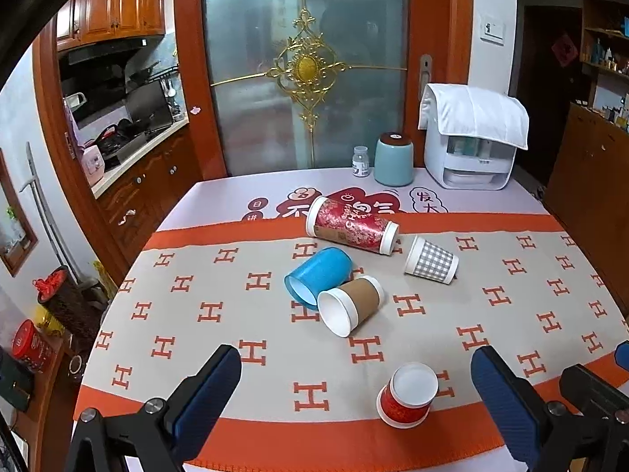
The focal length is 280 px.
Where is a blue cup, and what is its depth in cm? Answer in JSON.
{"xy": [328, 268], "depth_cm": 43.1}
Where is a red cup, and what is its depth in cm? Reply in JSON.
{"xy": [404, 400], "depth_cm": 26.3}
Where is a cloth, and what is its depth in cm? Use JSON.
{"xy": [459, 109], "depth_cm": 55.4}
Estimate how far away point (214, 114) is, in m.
0.676
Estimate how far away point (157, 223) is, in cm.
146.7
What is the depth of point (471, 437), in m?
0.285
